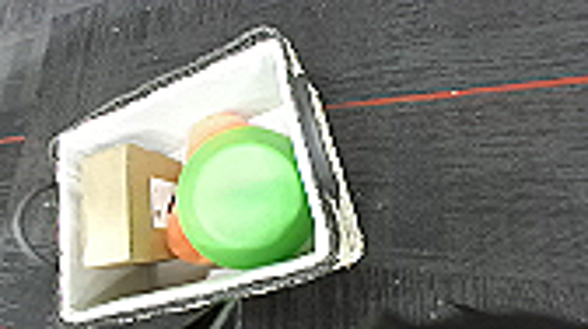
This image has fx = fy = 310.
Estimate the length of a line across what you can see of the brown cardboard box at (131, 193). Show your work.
Physical size ~ 16.5 cm
Opposite edges: (131, 145), (131, 260)
Size in the image = 260 - 145 = 115 px
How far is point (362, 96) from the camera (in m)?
0.490
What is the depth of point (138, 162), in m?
0.457
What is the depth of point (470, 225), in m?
0.396
